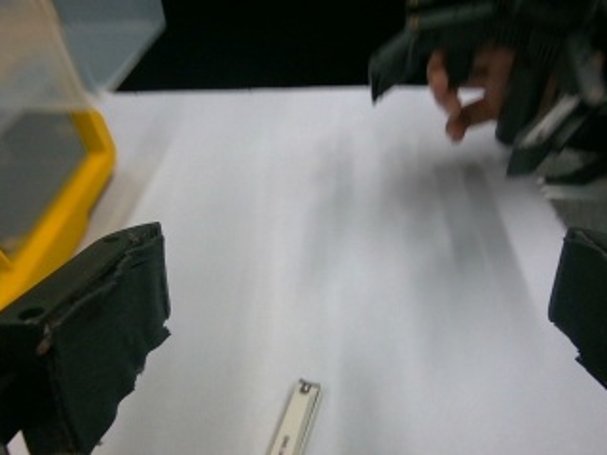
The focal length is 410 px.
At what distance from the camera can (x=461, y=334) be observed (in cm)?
21.9

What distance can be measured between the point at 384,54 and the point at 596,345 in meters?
0.18

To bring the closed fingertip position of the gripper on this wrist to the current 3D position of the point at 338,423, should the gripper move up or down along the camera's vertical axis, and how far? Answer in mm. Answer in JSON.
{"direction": "down", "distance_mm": 84}

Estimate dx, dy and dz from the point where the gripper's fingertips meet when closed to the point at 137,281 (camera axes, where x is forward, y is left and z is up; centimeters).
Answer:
(-2.9, 4.8, -0.4)

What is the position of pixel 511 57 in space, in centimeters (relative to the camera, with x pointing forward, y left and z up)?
(25.2, -13.1, 10.7)

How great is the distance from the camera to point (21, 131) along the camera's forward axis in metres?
0.25

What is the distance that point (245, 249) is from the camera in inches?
10.79

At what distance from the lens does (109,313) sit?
0.242ft

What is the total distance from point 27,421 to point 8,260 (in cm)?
21.4

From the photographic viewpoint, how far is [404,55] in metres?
0.22

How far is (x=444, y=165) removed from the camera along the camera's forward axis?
33.1 cm

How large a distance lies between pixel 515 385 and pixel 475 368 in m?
0.02

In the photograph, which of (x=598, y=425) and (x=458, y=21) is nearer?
(x=598, y=425)

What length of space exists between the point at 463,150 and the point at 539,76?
108 mm

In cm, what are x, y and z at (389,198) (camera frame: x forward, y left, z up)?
(30.4, -6.5, 2.2)

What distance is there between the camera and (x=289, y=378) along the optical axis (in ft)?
0.68

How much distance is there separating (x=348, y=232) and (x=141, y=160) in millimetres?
197

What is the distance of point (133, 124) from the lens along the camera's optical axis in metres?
0.41

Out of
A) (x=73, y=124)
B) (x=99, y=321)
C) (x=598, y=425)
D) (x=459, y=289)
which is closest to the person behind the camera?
(x=99, y=321)

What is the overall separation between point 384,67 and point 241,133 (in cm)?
19.5

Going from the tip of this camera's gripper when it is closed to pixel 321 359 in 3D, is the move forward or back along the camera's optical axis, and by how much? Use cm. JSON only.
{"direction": "forward", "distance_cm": 10.1}

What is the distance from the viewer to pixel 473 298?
235 mm

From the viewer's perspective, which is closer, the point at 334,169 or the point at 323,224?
the point at 323,224

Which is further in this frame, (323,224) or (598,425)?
(323,224)

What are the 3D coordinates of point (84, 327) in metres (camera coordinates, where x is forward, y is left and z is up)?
(0.067, 0.035, -0.016)

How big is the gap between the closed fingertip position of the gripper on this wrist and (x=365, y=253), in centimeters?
15.6

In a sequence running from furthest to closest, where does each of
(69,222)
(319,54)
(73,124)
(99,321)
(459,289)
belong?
(319,54) → (73,124) → (69,222) → (459,289) → (99,321)
